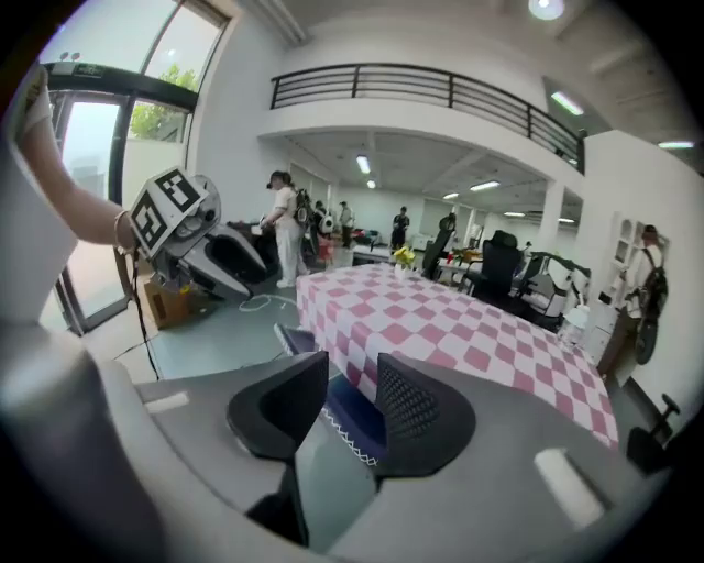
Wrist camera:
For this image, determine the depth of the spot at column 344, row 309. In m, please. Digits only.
0.515

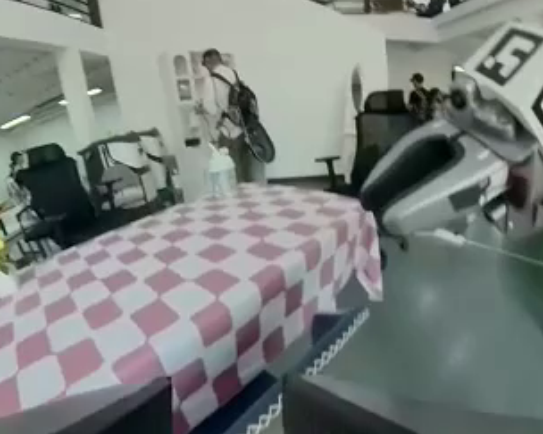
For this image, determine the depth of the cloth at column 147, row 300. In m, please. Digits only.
0.435

